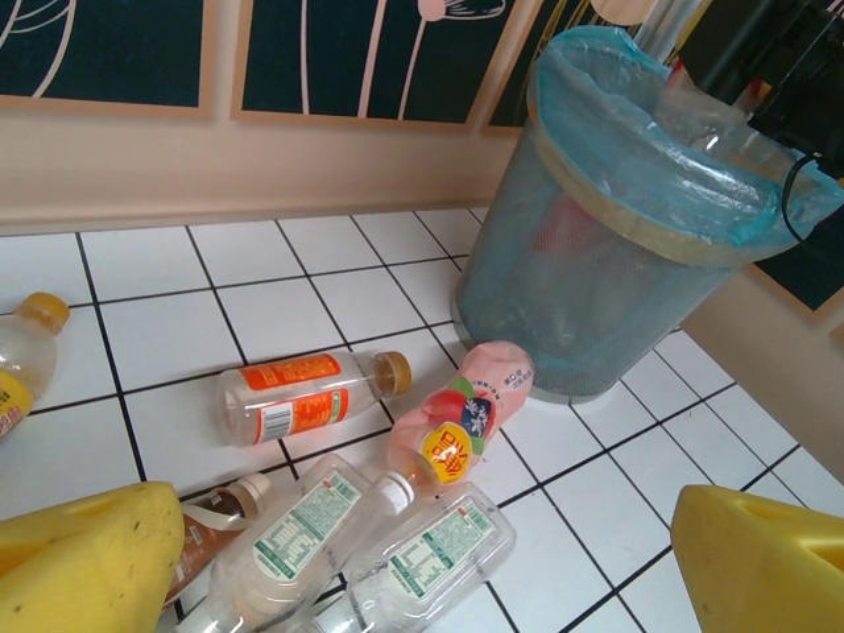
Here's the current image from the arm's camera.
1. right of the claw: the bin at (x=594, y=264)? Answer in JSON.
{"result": true}
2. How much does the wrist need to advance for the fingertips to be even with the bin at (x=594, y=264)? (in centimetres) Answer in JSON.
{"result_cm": 33.1}
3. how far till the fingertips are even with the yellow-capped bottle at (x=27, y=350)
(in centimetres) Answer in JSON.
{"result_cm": 23.2}
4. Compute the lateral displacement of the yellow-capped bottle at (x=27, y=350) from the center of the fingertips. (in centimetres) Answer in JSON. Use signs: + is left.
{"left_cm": 26.7}
